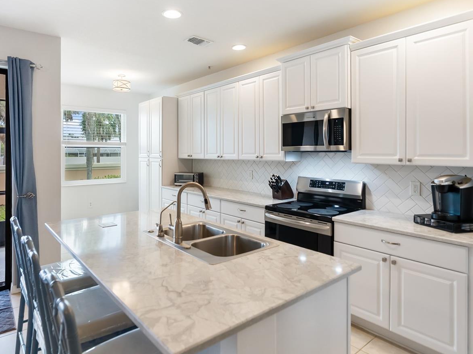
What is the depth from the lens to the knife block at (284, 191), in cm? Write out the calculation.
Opposite edges: (272, 194), (294, 194)
Actual size across the line of sight: about 27.4 cm
Size in pixels = 294 - 272 = 22 px
Focal length: about 290 px
Depth = focal length * actual size / size in pixels = 290 * 27.4 / 22 = 361.2 cm
